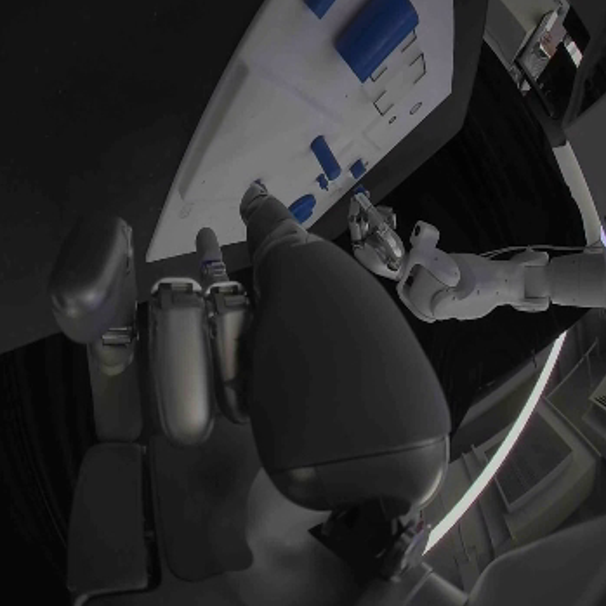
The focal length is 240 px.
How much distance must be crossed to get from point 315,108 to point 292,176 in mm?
85

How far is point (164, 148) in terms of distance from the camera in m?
0.14

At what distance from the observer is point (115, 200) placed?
14.0 centimetres

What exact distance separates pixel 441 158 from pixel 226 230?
1.49 m

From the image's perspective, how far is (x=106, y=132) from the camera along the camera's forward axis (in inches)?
3.67

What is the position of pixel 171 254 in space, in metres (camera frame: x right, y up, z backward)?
(-0.164, 0.047, -0.257)

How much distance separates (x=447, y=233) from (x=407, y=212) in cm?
29.8

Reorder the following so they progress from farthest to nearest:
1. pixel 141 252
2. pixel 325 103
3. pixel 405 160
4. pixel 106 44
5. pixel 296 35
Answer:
pixel 405 160
pixel 141 252
pixel 325 103
pixel 296 35
pixel 106 44

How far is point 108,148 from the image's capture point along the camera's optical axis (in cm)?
10.2

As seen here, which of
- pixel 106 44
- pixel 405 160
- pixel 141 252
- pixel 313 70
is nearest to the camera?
pixel 106 44

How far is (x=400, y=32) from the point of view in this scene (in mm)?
112

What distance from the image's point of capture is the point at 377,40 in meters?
0.12

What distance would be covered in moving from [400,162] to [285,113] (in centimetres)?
47.3

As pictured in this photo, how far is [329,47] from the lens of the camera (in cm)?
13.4

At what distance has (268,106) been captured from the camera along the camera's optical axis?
0.14m

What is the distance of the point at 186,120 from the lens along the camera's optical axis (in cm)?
12.9

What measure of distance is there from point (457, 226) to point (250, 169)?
1.46 meters

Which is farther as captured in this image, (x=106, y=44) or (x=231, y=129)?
(x=231, y=129)

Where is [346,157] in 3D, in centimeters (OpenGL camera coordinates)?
(6.8, 16.9, -31.4)

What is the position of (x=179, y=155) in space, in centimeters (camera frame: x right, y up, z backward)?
(-9.6, 9.3, -15.1)

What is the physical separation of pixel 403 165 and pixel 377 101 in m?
0.44

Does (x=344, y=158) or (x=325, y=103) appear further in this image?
(x=344, y=158)
